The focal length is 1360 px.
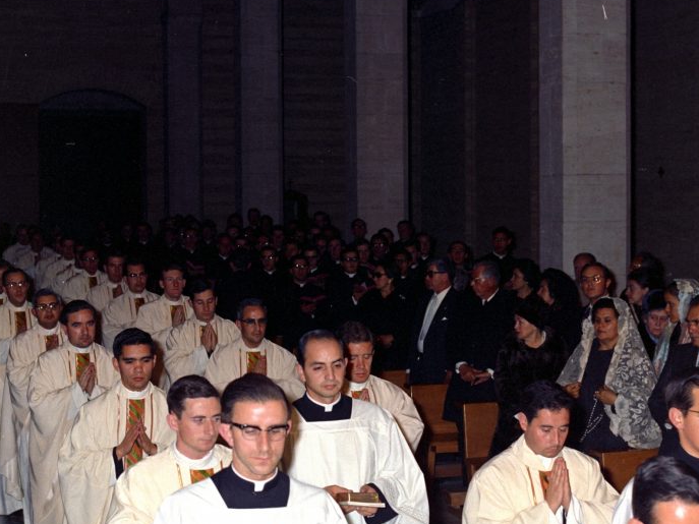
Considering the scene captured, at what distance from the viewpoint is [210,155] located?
27749 mm

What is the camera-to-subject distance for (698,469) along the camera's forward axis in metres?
4.89

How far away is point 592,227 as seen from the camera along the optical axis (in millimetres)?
11123

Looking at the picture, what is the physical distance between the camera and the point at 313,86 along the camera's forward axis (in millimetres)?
28222

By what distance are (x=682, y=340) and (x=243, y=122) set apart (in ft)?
48.2

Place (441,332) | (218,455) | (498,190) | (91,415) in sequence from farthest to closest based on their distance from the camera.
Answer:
(498,190)
(441,332)
(91,415)
(218,455)

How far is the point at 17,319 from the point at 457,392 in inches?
150

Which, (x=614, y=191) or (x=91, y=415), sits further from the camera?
(x=614, y=191)

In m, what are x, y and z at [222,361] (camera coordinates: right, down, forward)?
(-0.84, 0.66, 8.97)

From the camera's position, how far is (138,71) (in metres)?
27.1

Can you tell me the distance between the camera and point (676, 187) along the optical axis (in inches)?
724

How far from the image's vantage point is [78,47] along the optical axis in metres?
26.7

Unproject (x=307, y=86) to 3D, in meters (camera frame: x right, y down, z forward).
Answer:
(-0.87, -3.63, 28.19)

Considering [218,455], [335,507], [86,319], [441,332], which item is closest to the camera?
[335,507]

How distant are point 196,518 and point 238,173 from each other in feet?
58.3

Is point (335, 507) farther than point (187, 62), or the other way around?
point (187, 62)

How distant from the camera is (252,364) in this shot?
893 centimetres

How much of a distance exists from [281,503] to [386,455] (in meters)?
1.68

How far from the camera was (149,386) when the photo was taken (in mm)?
6811

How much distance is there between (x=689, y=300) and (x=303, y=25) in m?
21.6

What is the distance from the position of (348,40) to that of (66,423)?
31.3 ft

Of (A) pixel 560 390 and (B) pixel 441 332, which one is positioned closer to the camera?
(A) pixel 560 390

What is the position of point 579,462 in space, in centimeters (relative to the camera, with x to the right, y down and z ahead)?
(93, 81, 555)
